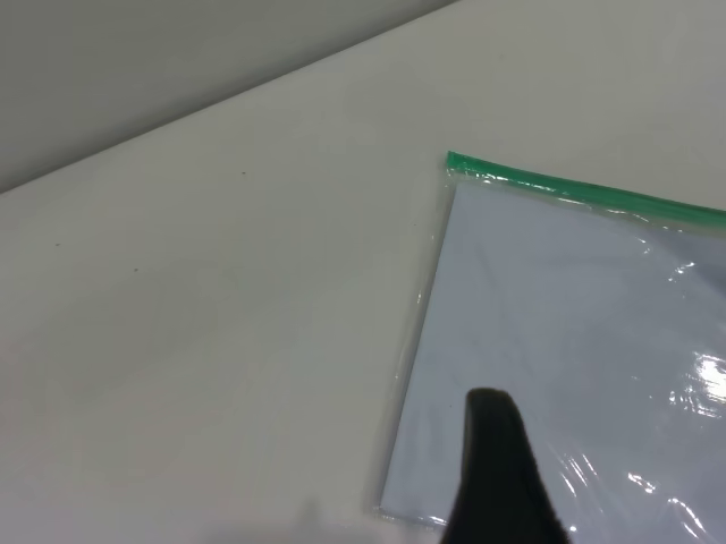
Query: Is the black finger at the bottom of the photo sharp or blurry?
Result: Somewhat blurry
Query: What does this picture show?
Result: A clear plastic bag with a green strip along its top edge and a pale, flat sheet inside lies on a white surface, with a dark gripper finger in front of it.
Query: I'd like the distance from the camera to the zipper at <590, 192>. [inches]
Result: 18.5
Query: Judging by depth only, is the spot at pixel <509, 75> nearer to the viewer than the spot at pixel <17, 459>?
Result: No
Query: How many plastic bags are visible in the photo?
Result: There is one plastic bag.
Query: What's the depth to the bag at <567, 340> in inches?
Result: 16.9
